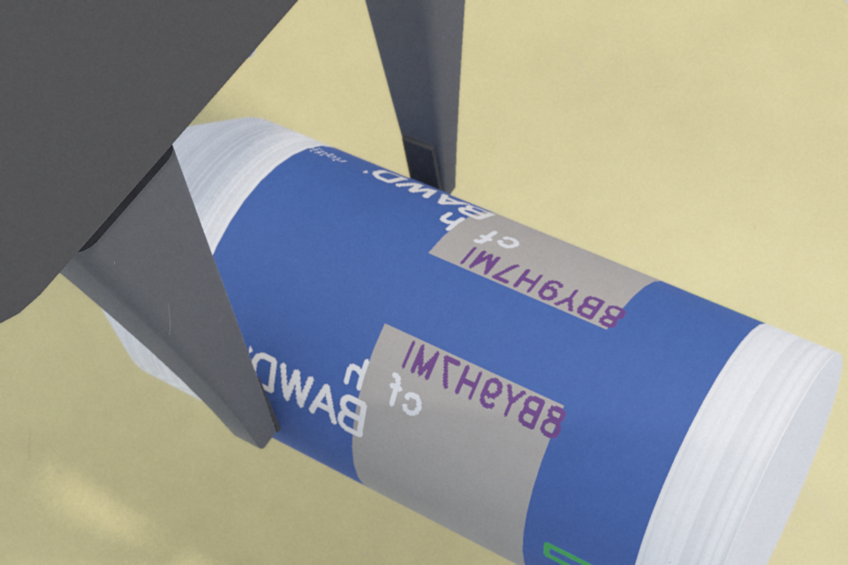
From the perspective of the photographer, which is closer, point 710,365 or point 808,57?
point 710,365

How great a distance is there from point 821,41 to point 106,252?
0.31 m

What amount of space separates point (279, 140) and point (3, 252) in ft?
0.43

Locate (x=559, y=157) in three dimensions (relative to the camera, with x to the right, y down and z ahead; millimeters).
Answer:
(42, -39, 437)

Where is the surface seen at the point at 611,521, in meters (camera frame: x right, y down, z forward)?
(0.034, 0.043, 0.252)

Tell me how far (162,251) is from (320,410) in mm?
71

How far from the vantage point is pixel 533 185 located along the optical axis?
0.43 m

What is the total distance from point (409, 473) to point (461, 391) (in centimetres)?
2.3

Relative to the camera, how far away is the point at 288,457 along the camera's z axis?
40.3 centimetres

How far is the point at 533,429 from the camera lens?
0.843 feet

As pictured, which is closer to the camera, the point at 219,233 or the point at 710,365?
the point at 710,365

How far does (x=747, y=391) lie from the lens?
0.25m

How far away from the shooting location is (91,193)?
0.622ft

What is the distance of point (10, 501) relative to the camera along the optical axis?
39.9 cm

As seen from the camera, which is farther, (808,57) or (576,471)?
(808,57)

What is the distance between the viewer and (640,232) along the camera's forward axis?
428 millimetres

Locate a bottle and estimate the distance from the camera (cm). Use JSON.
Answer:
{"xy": [499, 364], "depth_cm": 26.1}

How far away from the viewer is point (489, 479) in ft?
0.86
